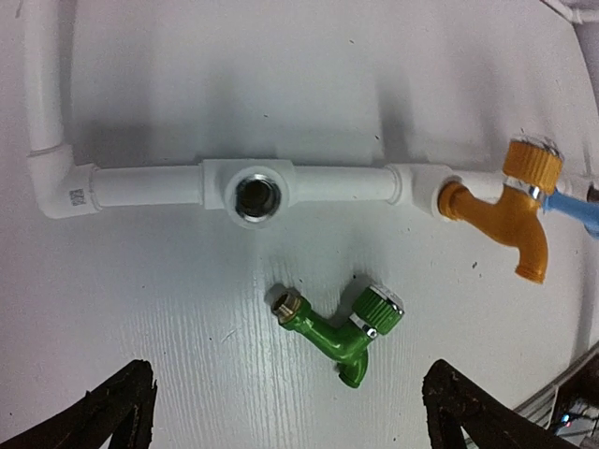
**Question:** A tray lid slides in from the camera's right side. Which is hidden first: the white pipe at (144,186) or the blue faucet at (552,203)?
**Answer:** The blue faucet.

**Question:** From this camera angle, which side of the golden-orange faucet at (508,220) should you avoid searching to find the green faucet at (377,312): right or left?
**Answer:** Right.

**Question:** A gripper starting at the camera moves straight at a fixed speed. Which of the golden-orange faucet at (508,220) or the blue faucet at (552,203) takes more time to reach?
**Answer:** The blue faucet.

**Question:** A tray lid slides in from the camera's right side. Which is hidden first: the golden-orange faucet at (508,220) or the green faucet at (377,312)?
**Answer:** The golden-orange faucet.

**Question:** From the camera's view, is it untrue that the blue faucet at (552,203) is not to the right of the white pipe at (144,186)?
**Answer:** Yes.

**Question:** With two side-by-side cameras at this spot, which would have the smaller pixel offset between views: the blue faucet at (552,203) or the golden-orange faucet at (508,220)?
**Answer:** The blue faucet.

